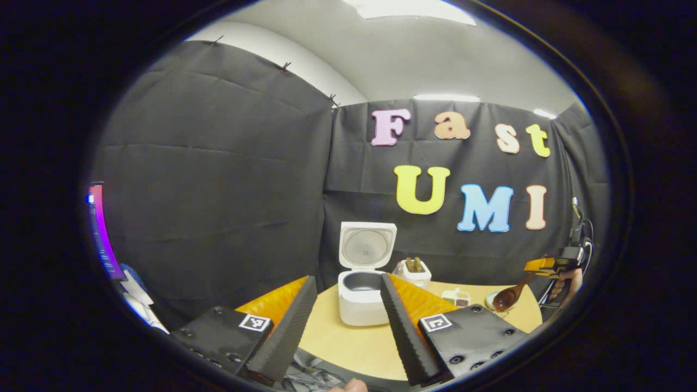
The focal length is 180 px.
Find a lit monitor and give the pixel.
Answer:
(100, 234)

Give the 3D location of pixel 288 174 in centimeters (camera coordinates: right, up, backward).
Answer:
(-39.0, 19.0, -109.1)

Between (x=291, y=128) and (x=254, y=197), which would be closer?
(x=254, y=197)

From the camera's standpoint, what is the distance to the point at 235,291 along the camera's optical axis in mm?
717

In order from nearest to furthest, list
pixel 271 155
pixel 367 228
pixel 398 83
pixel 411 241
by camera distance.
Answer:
1. pixel 367 228
2. pixel 271 155
3. pixel 411 241
4. pixel 398 83

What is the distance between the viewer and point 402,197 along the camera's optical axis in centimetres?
115.1

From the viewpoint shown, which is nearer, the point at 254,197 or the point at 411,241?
the point at 254,197

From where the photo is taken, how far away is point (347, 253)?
82.4 cm

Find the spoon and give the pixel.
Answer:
(509, 296)

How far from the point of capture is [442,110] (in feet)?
3.450

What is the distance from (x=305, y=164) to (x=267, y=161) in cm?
33.0

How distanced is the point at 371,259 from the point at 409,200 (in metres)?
0.533

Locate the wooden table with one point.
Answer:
(337, 338)

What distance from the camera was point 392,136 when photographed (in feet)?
4.039

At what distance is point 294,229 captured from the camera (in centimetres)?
113.5

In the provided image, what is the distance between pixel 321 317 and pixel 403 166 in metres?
1.151

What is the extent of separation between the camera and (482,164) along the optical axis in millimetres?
904

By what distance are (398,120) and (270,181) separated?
3.519 feet

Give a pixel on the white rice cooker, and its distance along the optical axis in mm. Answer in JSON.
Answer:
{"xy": [356, 296], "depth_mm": 541}

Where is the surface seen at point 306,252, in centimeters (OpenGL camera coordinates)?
(-31.2, -44.5, -122.0)

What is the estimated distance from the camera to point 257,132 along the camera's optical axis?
0.853 meters
